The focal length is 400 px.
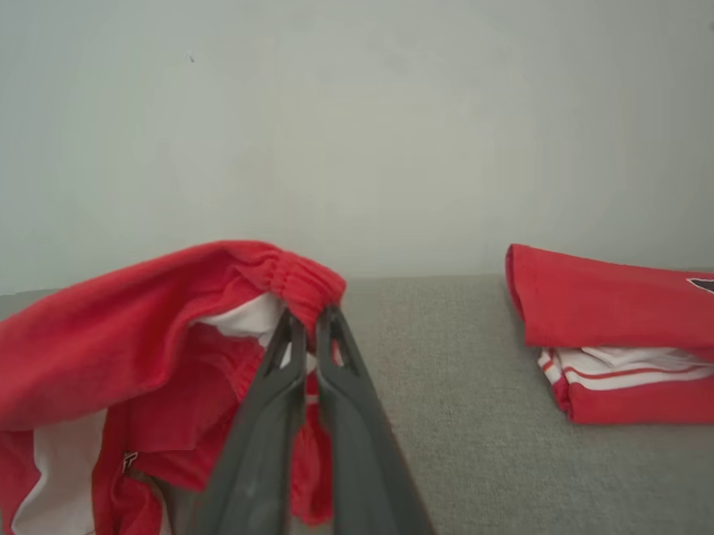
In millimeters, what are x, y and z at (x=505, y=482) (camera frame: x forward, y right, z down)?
(222, 82, 119)

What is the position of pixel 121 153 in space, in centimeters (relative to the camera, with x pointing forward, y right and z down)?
(54.1, -33.6, -16.4)

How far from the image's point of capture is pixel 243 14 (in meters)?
0.437

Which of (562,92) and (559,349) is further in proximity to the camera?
(562,92)

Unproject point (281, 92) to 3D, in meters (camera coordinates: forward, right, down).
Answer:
(0.476, -0.091, -0.212)

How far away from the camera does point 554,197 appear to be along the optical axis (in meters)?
0.501

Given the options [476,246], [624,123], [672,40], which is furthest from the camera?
[476,246]

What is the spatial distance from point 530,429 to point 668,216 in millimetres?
392

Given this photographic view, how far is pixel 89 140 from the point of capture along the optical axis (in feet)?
1.764

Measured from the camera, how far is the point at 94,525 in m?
0.186

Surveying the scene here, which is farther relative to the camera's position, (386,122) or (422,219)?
(422,219)

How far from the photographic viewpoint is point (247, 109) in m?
0.491

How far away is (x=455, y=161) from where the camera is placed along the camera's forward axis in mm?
494

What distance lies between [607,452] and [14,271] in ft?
3.014

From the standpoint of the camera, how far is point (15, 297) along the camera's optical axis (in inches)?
19.33

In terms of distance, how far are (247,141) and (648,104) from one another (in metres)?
0.457

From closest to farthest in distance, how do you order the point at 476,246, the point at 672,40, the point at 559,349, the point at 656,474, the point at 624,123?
1. the point at 656,474
2. the point at 559,349
3. the point at 672,40
4. the point at 624,123
5. the point at 476,246

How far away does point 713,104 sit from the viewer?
42.6 centimetres

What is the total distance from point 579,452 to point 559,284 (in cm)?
13.2

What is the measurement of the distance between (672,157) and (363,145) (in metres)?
0.345

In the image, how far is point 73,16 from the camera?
0.459 meters

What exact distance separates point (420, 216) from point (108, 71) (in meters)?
0.448

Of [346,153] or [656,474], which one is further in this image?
[346,153]
